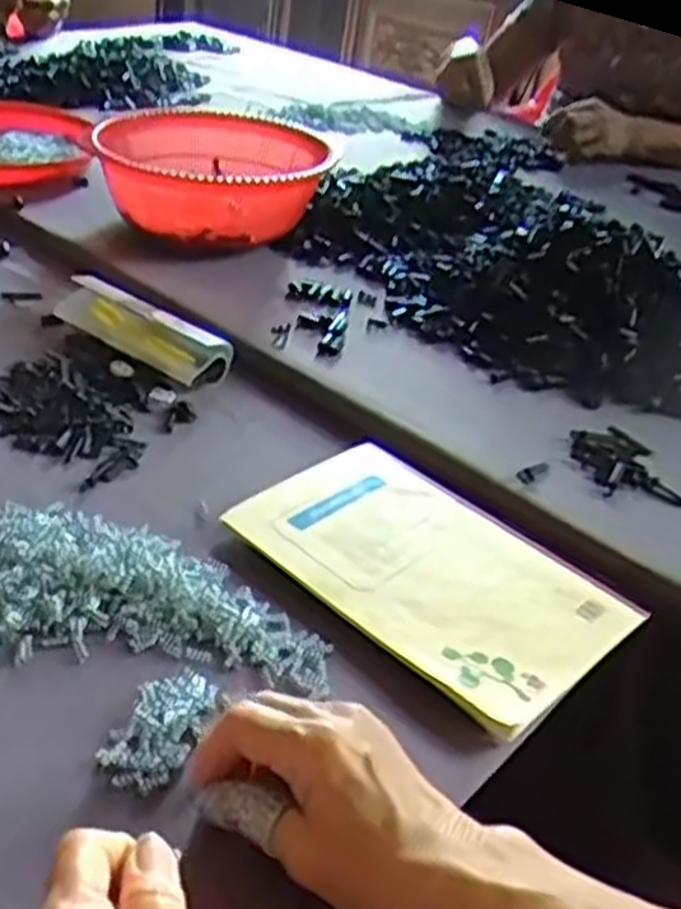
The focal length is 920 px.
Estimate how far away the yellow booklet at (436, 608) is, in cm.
53.0
